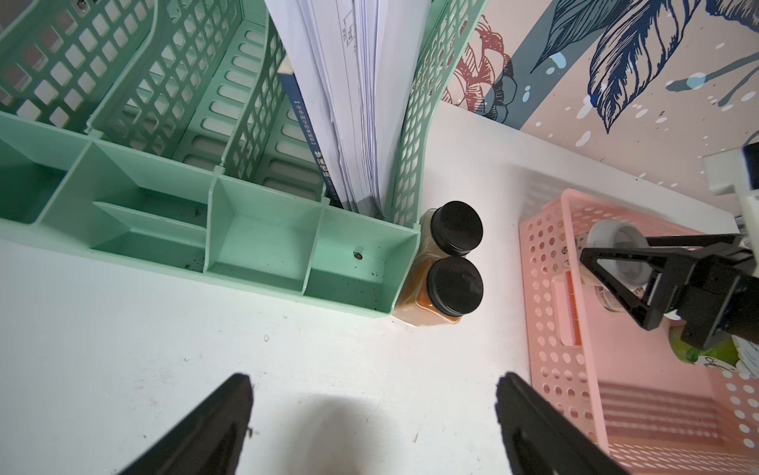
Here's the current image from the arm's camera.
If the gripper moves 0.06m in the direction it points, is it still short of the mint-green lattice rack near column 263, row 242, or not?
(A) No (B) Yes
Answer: B
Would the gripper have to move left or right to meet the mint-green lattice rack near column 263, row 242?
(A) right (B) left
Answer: B
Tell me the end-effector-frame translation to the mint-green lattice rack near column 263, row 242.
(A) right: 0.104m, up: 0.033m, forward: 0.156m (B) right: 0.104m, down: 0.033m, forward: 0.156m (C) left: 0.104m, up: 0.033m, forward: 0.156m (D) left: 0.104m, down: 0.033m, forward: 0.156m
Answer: D
